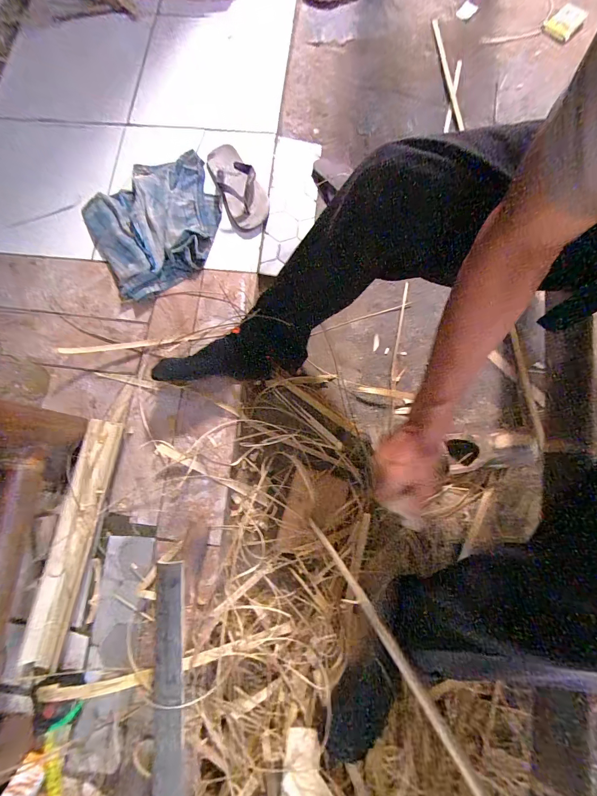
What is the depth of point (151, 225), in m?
0.77
